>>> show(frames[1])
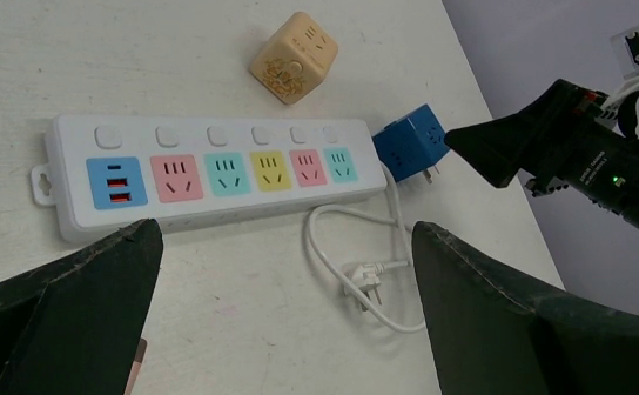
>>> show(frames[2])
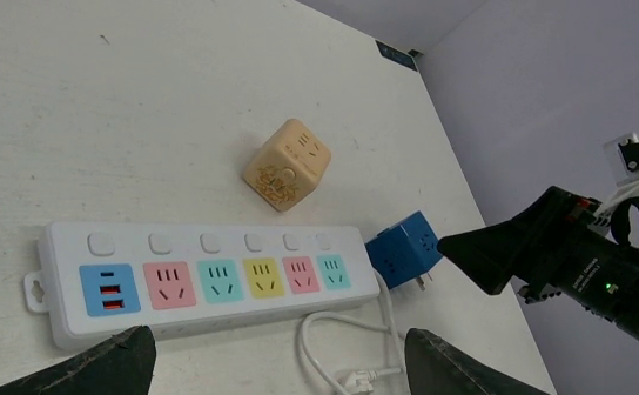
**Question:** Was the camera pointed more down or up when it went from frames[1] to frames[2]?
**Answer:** Up.

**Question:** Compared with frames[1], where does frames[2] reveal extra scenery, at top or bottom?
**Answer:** Top.

